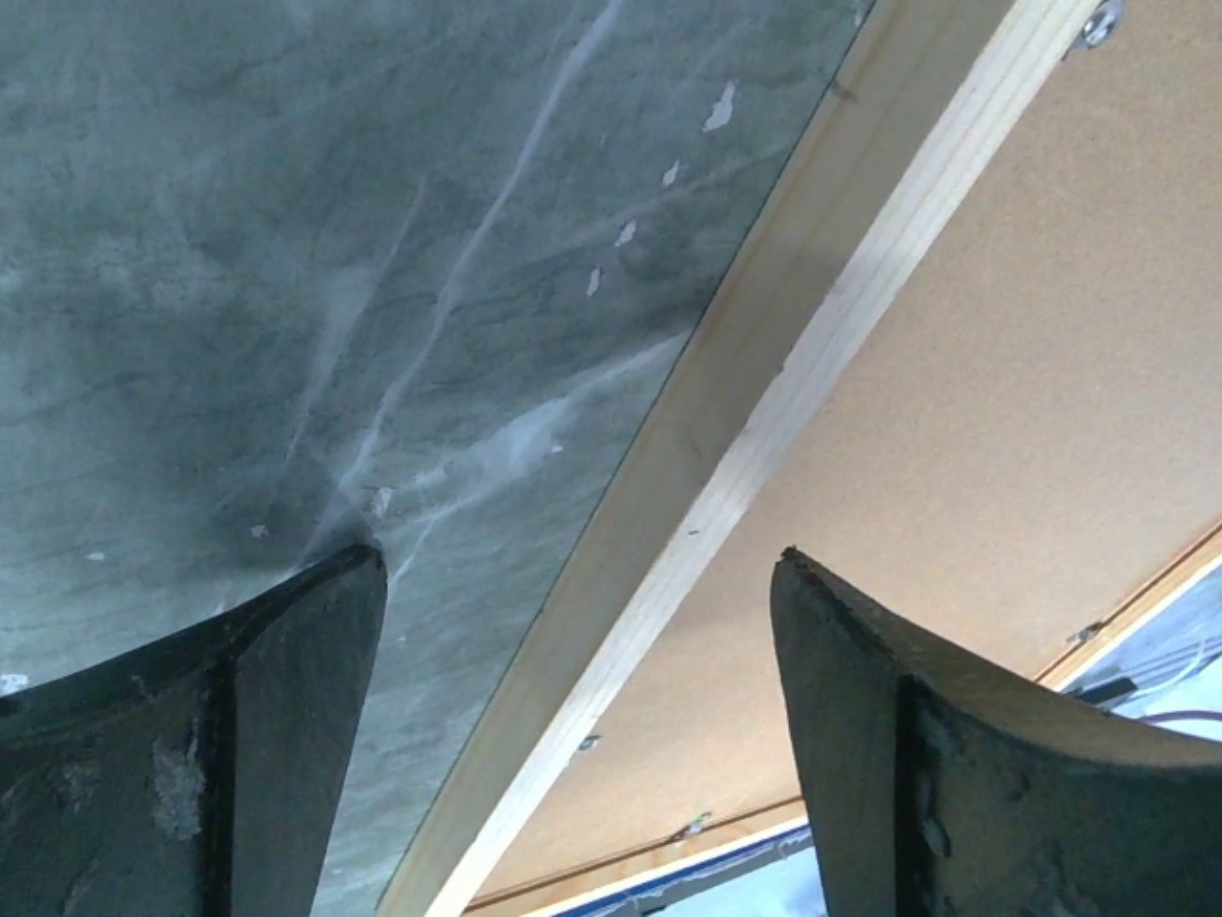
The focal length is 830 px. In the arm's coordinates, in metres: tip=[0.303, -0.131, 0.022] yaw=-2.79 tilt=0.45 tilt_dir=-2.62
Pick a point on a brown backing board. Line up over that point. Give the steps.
Brown backing board: pixel (1150, 319)
Where the gripper would land: (538, 500)
Error right in the image ≈ 0.150 m
Error up in the image ≈ 0.005 m
Image right, in the arm's axes = (cos(yaw), sin(yaw)) = (cos(-2.79), sin(-2.79)) = (-0.939, -0.344)
Image up, in the arm's axes = (-sin(yaw), cos(yaw)) = (0.344, -0.939)
Move = error right * image right + error up * image up = 0.150 * (-0.939, -0.344) + 0.005 * (0.344, -0.939) = (-0.139, -0.056) m
New position = tip + move = (0.303, -0.131) + (-0.139, -0.056) = (0.164, -0.187) m
Length of the move = sqrt((-0.139)^2 + (-0.056)^2) = 0.150 m
Lined up to begin with (within 0.02 m)? 0.150 >= 0.02, so no
